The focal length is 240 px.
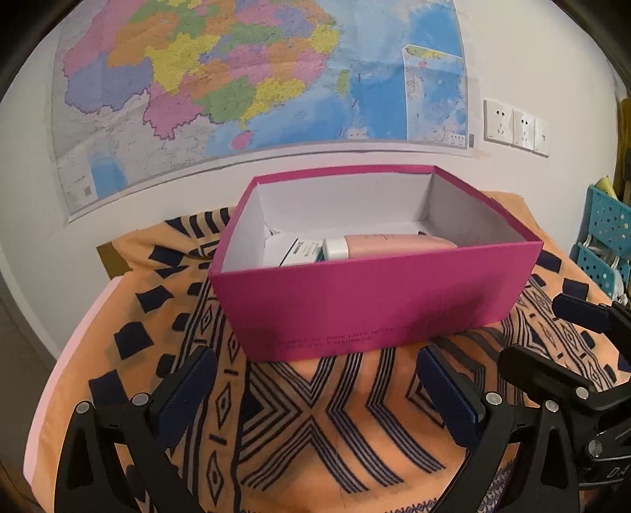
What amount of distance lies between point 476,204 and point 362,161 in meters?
0.201

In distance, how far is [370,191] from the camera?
0.363m

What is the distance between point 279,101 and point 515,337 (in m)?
0.451

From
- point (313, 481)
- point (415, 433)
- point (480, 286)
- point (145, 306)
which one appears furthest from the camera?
point (145, 306)

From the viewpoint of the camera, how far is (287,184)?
1.136 feet

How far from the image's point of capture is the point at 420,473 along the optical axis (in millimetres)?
117

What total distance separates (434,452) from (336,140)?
1.372 feet

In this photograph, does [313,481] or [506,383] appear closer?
[313,481]

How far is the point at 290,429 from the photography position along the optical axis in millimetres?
161

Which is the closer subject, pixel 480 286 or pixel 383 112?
pixel 480 286

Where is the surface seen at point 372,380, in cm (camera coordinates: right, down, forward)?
(4.8, 8.8, 19.1)

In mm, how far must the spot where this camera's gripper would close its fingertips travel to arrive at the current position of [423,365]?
59

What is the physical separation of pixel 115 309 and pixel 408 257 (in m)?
0.405

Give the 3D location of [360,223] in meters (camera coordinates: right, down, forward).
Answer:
(0.074, -0.090, 0.397)

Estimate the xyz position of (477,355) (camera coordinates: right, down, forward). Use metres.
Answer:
(0.156, 0.076, 0.189)

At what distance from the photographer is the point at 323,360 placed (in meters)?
0.213

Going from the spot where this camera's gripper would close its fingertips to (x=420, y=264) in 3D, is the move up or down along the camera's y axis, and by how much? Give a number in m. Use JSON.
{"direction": "up", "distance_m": 0.043}

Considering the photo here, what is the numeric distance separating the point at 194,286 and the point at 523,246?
1.308ft

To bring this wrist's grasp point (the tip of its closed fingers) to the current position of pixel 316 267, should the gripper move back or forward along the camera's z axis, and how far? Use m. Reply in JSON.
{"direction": "forward", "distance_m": 0.020}

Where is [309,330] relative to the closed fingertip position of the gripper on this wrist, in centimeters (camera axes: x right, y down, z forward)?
(-0.5, 0.7, 5.7)

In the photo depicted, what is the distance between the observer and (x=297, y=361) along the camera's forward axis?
21.5 centimetres

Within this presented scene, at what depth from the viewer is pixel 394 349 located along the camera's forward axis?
21.4 cm

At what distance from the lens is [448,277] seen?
6.52 inches

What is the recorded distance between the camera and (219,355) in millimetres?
223

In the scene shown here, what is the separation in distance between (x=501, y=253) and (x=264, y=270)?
0.185 meters

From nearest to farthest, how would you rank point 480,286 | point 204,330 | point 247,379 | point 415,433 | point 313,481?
1. point 313,481
2. point 415,433
3. point 480,286
4. point 247,379
5. point 204,330
